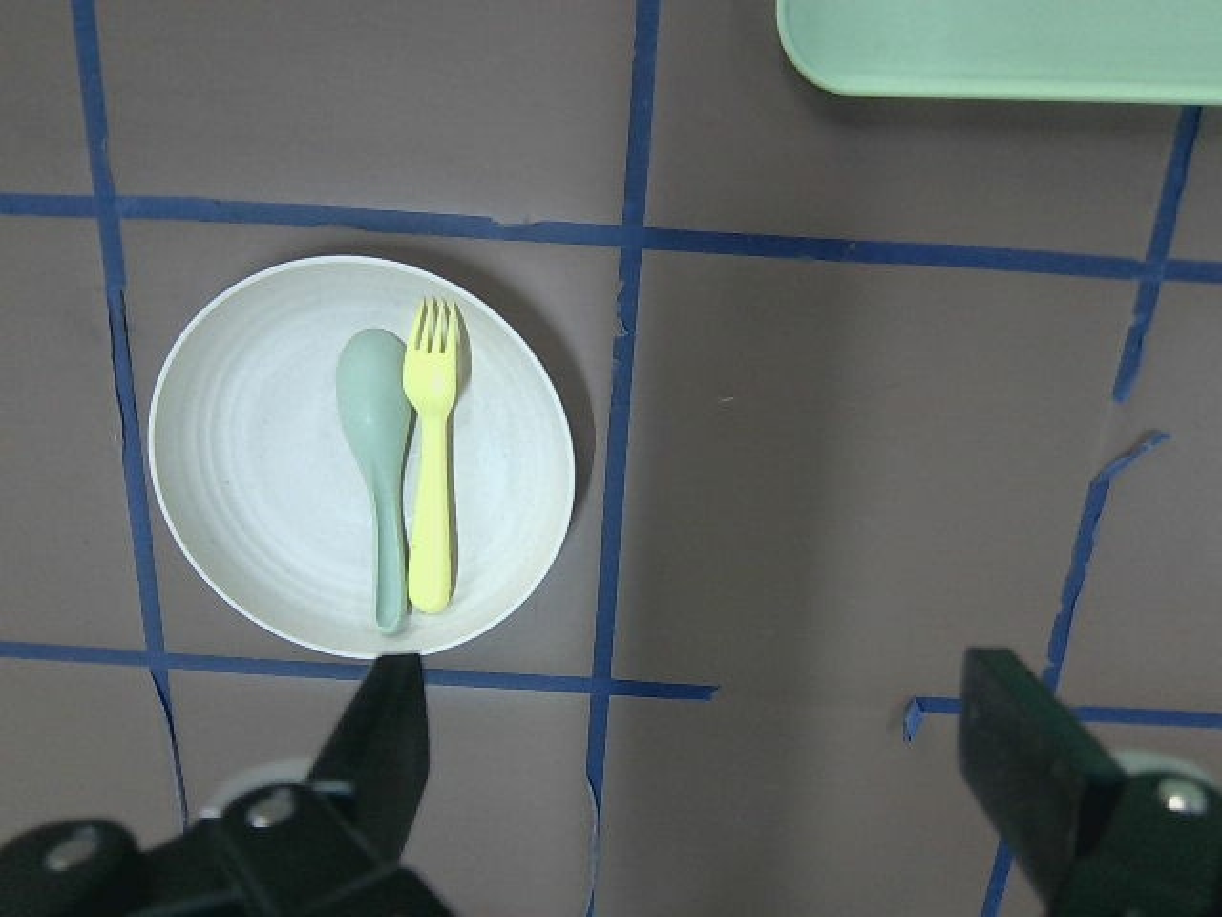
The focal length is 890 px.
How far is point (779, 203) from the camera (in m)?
0.396
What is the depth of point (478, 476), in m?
0.438
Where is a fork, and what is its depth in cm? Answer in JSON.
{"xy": [430, 363], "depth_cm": 40.4}
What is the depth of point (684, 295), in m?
0.410
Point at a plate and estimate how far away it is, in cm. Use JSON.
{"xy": [256, 478], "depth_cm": 43.7}
